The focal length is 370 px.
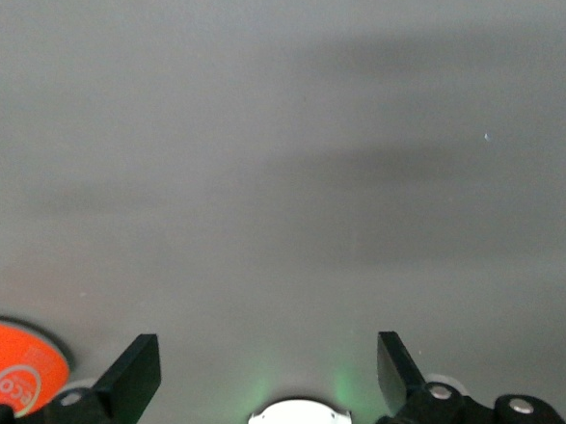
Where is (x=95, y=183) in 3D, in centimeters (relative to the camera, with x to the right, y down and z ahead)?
(-21.5, -3.3, 43.3)

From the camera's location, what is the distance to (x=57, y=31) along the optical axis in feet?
1.14

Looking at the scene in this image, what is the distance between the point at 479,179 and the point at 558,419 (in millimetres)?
359

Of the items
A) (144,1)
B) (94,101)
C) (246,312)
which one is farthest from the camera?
(246,312)

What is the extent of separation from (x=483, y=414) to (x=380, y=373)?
0.153 feet

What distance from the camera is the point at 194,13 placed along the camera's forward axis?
33.2 centimetres

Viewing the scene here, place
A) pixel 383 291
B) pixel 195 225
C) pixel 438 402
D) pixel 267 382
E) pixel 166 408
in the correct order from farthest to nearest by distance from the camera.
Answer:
pixel 166 408, pixel 267 382, pixel 383 291, pixel 195 225, pixel 438 402

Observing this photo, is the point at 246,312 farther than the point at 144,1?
Yes

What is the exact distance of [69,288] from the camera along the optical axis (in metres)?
0.53

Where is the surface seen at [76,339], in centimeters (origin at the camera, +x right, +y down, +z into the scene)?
(-32.6, 20.2, 59.2)

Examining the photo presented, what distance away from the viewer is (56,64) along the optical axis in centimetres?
36.2

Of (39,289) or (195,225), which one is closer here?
(195,225)

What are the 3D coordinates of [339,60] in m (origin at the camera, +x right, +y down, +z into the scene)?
(0.053, -0.141, 0.347)

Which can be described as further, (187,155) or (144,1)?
(187,155)

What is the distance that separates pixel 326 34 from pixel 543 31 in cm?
19.2

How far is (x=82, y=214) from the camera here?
0.46m

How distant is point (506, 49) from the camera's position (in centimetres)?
33.3

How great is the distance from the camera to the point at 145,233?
0.47 metres

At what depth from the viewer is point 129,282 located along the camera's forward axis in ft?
1.70

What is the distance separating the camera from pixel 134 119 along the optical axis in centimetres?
38.9

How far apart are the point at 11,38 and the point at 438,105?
1.342ft

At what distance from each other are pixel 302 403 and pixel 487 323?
33.3cm

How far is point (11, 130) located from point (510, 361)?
0.74 metres
